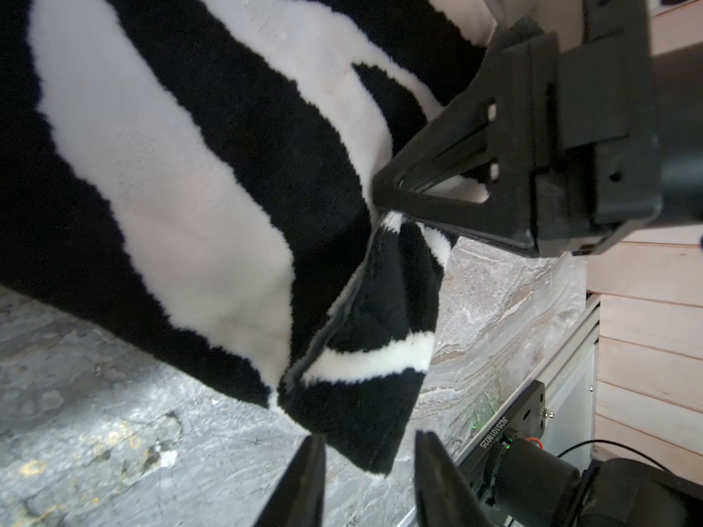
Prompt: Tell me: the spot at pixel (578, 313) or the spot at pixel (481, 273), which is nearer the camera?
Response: The spot at pixel (481, 273).

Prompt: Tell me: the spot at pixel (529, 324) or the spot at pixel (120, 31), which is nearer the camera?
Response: The spot at pixel (120, 31).

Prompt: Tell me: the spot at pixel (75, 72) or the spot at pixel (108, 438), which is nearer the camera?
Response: The spot at pixel (75, 72).

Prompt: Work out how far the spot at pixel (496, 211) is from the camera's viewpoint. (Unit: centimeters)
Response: 11.0 cm.

